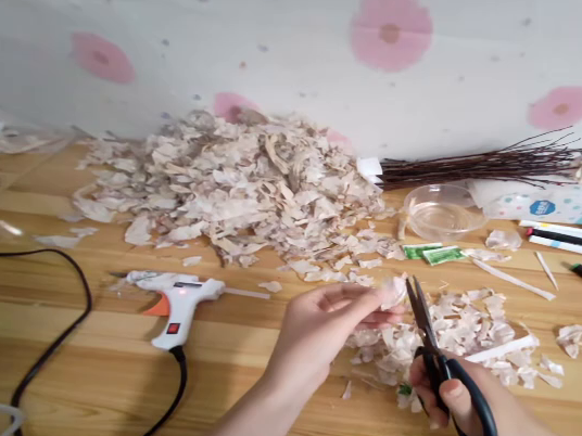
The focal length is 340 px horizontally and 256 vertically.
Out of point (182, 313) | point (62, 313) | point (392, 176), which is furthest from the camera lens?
point (392, 176)

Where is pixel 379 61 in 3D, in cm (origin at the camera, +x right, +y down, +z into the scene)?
(11.3, -25.1, 45.2)

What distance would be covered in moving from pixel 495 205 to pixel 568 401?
342mm

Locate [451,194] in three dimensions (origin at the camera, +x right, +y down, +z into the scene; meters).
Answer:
(0.245, -0.050, 0.501)

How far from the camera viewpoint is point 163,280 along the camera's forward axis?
0.421 m

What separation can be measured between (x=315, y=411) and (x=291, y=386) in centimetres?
13.0

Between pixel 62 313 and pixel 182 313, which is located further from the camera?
pixel 62 313

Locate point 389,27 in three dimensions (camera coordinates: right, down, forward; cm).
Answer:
(11.5, -27.9, 41.9)

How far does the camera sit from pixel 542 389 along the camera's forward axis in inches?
10.68

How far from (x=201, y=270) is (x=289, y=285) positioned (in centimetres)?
11.2

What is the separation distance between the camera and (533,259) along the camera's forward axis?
1.321ft

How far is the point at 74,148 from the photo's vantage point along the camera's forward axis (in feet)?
2.297

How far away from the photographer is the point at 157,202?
1.714 feet

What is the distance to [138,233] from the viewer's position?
509 millimetres

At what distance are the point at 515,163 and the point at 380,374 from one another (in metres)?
0.405

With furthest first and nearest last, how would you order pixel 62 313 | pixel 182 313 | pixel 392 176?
1. pixel 392 176
2. pixel 62 313
3. pixel 182 313

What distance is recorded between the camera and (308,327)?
23.3 cm

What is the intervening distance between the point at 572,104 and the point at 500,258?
282 millimetres

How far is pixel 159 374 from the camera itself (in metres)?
0.352

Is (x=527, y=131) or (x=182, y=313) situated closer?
(x=182, y=313)

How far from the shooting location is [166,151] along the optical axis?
52.1 cm

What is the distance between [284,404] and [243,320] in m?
0.182
